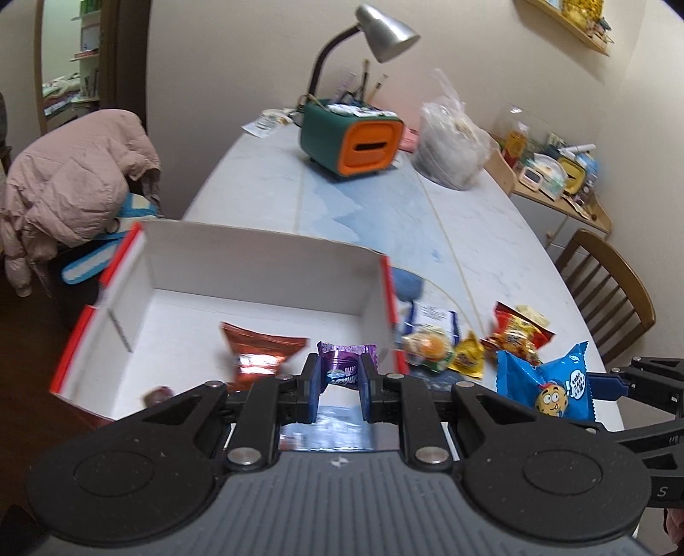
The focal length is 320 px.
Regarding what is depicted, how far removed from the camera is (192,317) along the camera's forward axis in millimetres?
354

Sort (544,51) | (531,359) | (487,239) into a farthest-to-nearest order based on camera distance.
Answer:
(544,51) > (487,239) > (531,359)

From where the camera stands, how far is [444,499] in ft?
0.15

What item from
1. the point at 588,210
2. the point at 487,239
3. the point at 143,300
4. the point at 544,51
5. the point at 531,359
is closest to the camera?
the point at 143,300

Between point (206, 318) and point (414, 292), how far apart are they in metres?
0.30

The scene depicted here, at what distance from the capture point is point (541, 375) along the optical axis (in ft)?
0.54

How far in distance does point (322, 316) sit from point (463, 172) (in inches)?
22.90

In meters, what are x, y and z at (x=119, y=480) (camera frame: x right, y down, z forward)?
(-0.043, 0.039, 0.043)

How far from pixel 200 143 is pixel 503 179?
1084 millimetres

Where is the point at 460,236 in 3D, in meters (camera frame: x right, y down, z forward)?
(0.247, -0.099, 0.614)

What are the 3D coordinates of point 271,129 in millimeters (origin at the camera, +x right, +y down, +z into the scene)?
(-183, -423, 786)

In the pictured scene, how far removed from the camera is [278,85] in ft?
3.00

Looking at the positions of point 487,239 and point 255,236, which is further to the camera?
point 487,239

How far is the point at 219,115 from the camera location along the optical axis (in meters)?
0.98

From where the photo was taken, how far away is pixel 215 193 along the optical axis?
536 millimetres

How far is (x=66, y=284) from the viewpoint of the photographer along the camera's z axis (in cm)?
63.2

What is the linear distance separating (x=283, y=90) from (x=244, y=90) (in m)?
0.14

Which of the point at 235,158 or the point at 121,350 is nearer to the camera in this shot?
the point at 121,350

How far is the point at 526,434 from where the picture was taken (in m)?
0.06

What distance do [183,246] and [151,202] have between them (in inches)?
32.67

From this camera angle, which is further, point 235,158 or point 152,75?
point 152,75

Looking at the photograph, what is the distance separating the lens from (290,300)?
390 millimetres

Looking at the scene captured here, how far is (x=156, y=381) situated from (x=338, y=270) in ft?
0.78
